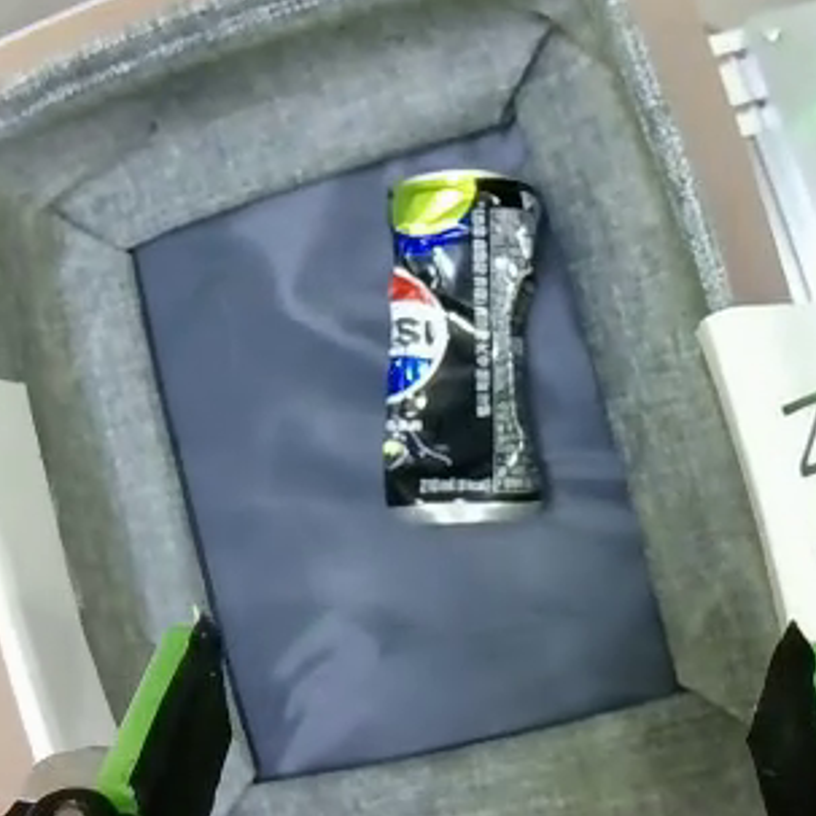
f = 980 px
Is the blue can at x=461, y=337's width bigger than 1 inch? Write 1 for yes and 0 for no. 1
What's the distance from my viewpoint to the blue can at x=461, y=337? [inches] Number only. 12.1
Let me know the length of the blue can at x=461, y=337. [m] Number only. 0.108
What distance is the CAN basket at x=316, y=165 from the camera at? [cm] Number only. 35.1
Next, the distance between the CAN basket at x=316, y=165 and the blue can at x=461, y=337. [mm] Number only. 96
